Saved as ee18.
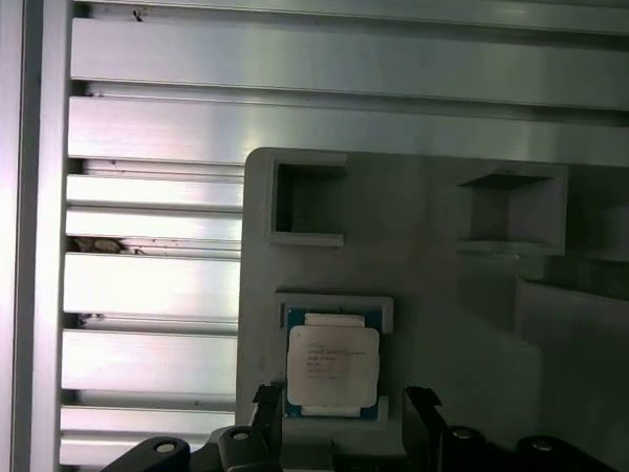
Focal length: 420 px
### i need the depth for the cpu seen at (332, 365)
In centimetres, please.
19.4

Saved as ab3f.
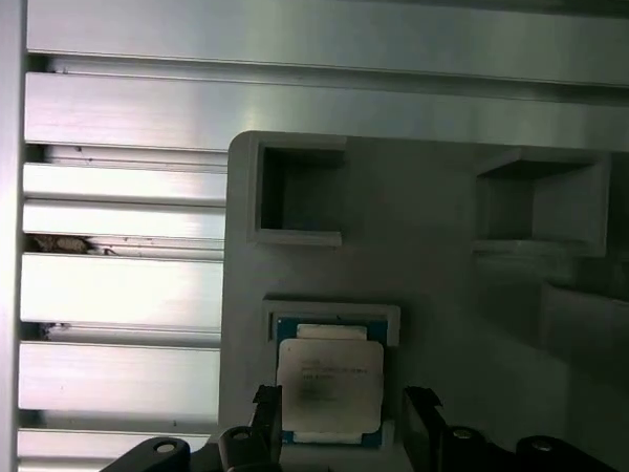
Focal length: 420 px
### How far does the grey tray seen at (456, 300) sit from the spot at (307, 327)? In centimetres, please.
6.8

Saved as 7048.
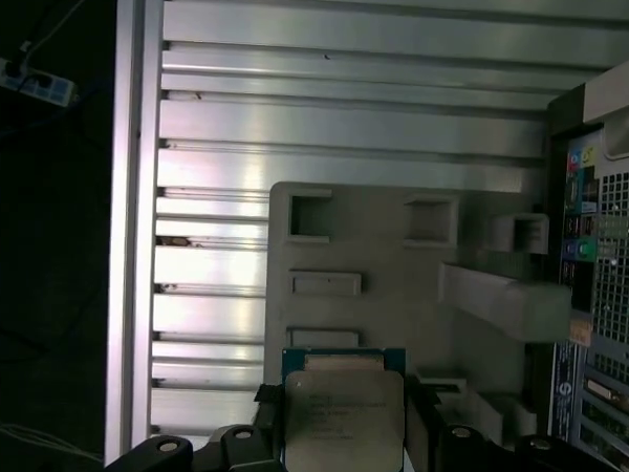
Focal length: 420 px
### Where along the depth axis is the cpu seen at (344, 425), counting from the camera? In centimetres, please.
14.0

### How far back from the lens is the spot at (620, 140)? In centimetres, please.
27.6

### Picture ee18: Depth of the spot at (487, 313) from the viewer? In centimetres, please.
21.1

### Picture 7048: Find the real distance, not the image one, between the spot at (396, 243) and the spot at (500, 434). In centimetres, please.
16.3

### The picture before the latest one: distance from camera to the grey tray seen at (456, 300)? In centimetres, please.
18.2

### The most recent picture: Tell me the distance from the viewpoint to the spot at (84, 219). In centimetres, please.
113.7

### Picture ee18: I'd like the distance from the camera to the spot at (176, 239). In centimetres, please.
21.5

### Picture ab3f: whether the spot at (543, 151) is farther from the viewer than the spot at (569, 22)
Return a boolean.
false

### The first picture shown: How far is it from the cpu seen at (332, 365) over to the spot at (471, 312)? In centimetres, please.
7.7

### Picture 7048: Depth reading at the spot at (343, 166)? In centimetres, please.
34.1

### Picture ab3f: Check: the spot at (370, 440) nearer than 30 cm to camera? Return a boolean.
true

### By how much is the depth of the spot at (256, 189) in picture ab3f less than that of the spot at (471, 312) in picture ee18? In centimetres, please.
6.8

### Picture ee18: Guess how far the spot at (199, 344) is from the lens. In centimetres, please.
21.4

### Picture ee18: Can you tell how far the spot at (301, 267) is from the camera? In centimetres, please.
20.8

